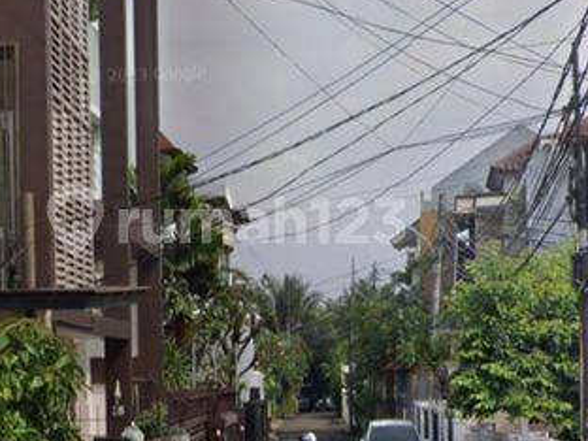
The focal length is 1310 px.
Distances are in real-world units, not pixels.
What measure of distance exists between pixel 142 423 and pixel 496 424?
9.63 m

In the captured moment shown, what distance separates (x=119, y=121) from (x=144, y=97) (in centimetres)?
169

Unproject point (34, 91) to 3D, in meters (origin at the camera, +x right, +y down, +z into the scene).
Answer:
(-2.26, -1.13, 11.28)

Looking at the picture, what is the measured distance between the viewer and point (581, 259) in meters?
15.4

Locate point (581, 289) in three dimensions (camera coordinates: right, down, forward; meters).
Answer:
(3.40, 0.82, 15.70)

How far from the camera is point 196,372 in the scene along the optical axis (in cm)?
2551

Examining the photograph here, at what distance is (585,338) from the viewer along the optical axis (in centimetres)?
1562

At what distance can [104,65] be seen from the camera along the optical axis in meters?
15.0

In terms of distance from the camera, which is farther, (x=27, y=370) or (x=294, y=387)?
(x=294, y=387)

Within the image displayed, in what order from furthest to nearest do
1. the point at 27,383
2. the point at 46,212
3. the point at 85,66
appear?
the point at 85,66 → the point at 46,212 → the point at 27,383

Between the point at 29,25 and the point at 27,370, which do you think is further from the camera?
the point at 29,25

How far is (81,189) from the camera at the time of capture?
1300 cm

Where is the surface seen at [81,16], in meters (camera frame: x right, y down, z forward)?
(-2.25, -2.17, 13.78)

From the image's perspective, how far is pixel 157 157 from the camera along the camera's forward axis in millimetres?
17646

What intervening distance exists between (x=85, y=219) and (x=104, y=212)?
205cm

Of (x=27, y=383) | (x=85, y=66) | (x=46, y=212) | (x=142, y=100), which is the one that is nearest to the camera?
(x=27, y=383)

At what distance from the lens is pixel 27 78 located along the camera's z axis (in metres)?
11.3

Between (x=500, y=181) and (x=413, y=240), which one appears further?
(x=413, y=240)

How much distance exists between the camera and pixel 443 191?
184 feet

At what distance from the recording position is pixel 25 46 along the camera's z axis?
11.3m

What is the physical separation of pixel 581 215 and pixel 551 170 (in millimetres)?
1729

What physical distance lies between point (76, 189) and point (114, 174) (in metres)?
2.35

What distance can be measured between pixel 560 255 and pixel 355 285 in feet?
132
